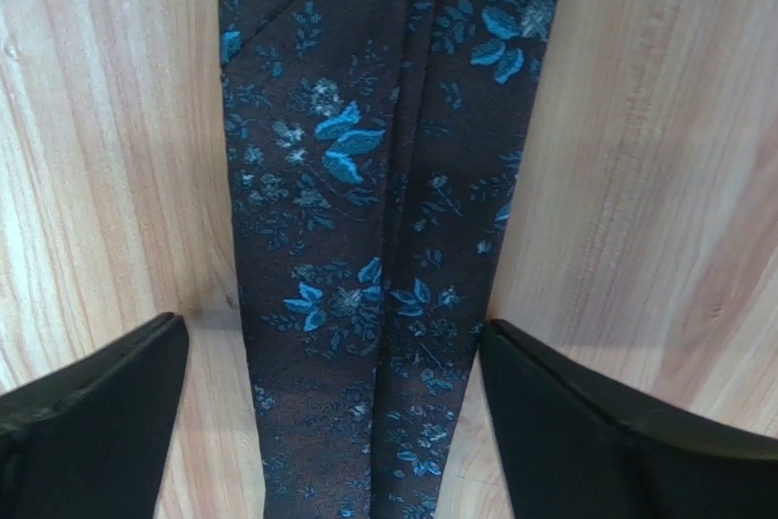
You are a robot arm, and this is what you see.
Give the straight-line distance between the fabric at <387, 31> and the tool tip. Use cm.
Roughly 7.7 cm.
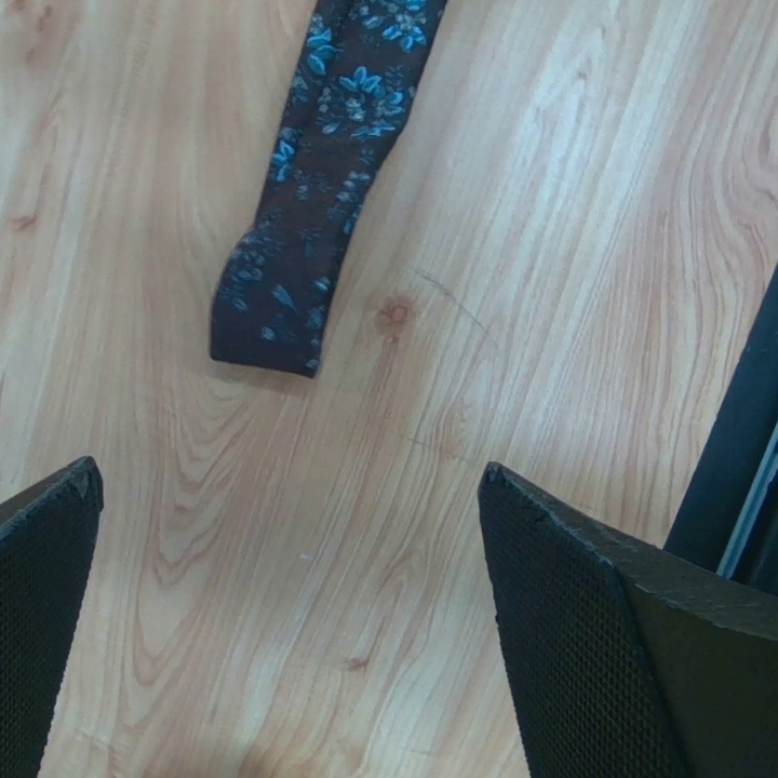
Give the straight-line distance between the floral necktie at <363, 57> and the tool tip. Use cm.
Roughly 15.9 cm.
